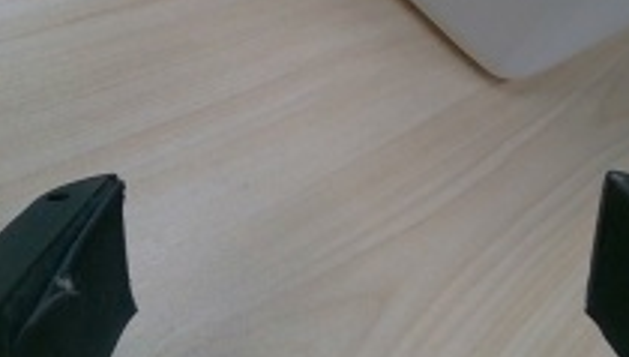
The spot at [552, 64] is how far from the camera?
About 26.8 centimeters.
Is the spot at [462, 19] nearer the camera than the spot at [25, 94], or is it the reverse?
The spot at [25, 94], it seems.
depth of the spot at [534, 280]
Roughly 20.4 centimeters.
